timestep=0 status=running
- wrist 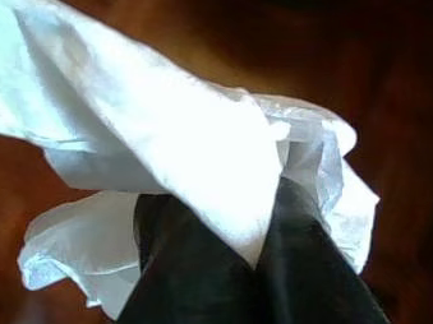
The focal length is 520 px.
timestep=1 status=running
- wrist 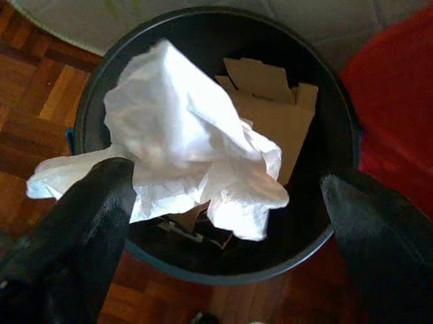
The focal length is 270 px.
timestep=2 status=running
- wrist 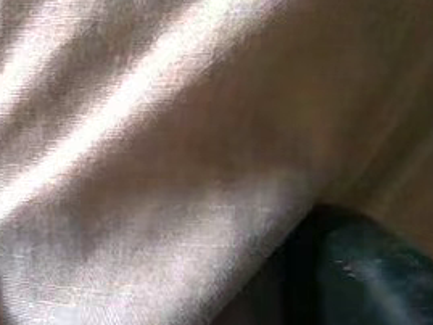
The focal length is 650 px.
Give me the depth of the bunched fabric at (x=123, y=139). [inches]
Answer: about 2.9 in
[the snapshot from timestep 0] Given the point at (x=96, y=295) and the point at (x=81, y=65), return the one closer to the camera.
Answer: the point at (x=81, y=65)
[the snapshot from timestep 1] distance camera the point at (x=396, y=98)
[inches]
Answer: about 8.6 in
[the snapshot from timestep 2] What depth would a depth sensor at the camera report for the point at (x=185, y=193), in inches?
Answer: about 3.1 in
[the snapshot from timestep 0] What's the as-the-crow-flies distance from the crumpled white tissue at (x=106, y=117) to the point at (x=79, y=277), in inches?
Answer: about 2.5 in
